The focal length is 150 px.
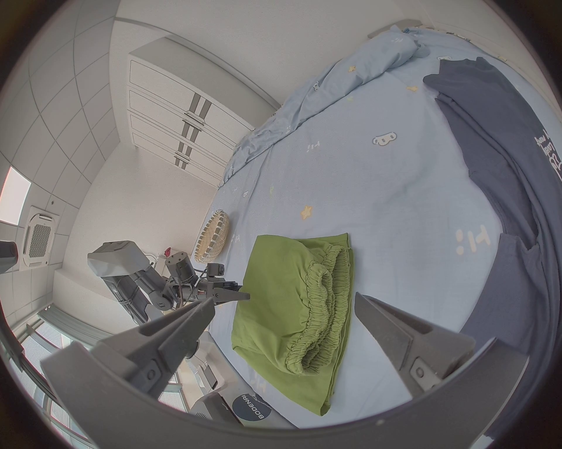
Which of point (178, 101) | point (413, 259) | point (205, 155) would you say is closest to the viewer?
point (413, 259)

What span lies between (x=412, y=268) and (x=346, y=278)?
92 millimetres

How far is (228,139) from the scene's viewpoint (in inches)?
56.74

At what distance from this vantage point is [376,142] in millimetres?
265

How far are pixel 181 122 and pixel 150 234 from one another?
2458 mm

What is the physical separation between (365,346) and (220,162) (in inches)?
84.97

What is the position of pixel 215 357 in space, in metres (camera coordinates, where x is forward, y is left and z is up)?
(0.349, 0.196, -0.402)

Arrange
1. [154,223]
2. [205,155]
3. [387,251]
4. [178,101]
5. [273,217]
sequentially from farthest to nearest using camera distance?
[154,223] > [205,155] > [178,101] > [273,217] > [387,251]

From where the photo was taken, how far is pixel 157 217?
99.59 inches

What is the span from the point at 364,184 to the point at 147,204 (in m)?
3.48

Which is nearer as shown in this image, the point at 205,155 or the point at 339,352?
the point at 339,352

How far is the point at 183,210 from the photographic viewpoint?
270.1 cm

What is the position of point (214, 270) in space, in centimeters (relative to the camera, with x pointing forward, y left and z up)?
(34.2, 16.1, -11.1)

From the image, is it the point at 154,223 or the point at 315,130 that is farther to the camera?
the point at 154,223

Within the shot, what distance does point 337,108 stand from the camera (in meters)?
0.43

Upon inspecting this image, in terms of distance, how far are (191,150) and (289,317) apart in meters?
2.19

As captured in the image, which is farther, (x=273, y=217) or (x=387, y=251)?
(x=273, y=217)

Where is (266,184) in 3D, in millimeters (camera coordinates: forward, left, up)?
(582, 56, 160)

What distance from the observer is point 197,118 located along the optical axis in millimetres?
1208

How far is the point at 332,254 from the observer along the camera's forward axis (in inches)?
8.71

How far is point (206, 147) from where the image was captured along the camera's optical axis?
160.6 cm

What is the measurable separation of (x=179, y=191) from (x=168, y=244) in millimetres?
1191

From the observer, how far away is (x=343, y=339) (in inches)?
6.68
